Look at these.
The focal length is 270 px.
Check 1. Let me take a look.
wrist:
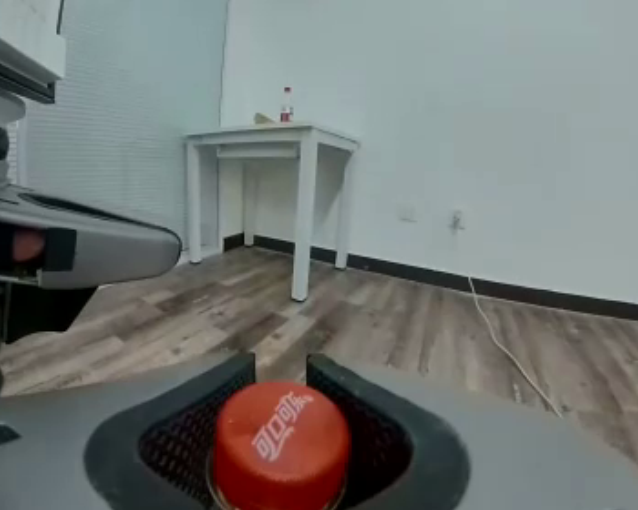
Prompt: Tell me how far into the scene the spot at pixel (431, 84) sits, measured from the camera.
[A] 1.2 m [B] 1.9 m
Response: [A]

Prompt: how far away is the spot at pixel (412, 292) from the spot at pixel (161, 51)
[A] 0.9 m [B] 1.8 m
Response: [B]

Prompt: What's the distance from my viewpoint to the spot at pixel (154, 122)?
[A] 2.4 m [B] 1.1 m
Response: [B]

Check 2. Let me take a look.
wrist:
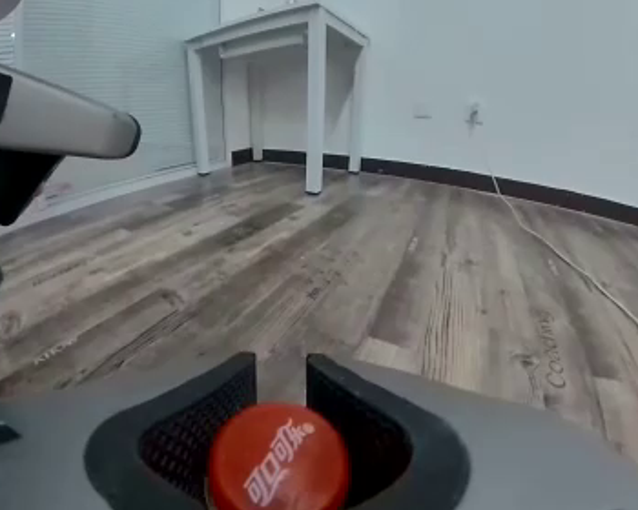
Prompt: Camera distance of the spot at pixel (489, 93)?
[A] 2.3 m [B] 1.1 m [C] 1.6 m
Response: [B]

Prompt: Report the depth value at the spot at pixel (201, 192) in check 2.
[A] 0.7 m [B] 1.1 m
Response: [B]

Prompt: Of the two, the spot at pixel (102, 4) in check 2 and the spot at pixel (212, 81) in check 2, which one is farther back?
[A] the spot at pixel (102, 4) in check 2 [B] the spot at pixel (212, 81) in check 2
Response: [B]

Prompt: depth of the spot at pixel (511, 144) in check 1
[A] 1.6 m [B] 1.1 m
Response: [B]

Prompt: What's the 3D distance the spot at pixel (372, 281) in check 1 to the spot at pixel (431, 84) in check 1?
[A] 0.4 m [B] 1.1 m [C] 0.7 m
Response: [B]

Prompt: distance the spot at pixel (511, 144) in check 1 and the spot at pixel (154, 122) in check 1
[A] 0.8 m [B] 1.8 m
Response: [B]

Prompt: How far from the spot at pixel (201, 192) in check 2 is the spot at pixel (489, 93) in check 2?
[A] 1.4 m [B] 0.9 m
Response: [A]

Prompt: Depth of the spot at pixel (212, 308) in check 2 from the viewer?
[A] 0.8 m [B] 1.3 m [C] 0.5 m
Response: [C]

